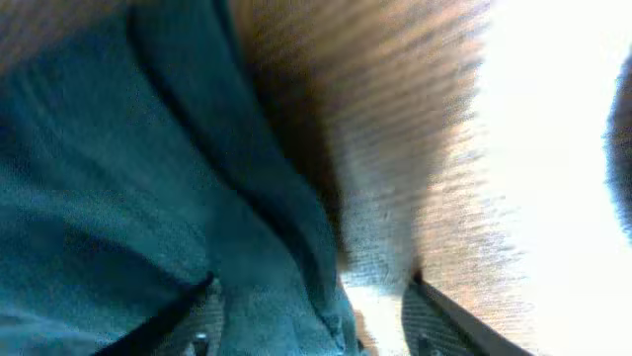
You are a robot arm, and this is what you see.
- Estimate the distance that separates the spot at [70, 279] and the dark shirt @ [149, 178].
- ~5.8 centimetres
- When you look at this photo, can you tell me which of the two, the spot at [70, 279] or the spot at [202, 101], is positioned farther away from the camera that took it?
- The spot at [70, 279]
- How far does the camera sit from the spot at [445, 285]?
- ~9.0 centimetres
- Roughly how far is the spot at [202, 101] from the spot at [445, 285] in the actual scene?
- ~7.9 centimetres
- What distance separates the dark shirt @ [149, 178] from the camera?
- ~7.3 centimetres
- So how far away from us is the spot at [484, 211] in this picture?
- ~7.0 centimetres
